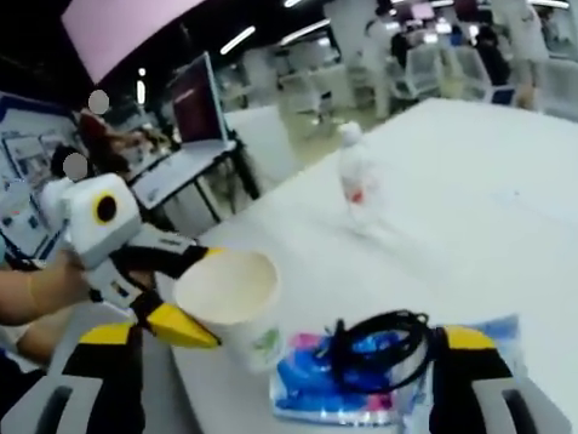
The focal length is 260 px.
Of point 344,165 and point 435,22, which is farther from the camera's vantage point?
point 435,22

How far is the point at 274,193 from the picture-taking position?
0.642 m

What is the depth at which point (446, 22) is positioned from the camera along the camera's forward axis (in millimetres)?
2058

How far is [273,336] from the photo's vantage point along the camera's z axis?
156 millimetres

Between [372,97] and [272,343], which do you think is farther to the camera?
[372,97]

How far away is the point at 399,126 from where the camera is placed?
2.410 ft

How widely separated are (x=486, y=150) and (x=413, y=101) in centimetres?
250.6

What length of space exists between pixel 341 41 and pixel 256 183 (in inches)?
176.07

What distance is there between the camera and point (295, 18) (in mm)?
3778

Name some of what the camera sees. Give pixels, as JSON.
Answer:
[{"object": "black cable", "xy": [375, 346]}, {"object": "water bottle", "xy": [354, 182]}]

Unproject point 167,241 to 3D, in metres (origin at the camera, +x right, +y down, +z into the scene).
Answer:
(-0.111, 0.023, 0.216)

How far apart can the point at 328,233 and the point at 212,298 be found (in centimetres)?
31.6

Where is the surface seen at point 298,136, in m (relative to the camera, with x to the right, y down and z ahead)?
(0.134, -1.088, 3.358)

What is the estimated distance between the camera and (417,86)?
7.469 feet

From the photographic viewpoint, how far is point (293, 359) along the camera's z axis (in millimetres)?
256

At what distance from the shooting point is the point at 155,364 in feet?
0.980

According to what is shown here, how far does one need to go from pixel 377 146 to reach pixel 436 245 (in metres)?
0.415
